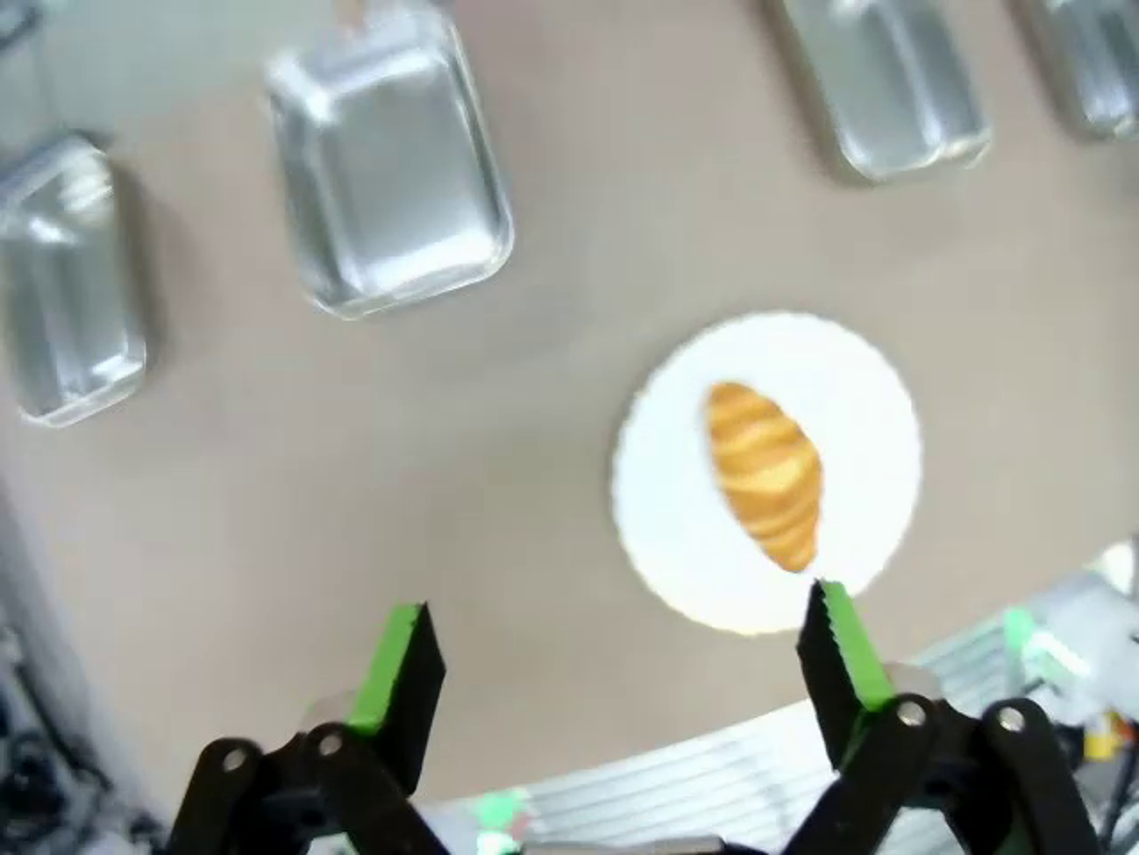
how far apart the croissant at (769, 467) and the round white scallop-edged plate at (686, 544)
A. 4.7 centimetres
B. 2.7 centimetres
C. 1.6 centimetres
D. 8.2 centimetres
D. 8.2 centimetres
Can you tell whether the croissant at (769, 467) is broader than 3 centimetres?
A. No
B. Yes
B. Yes
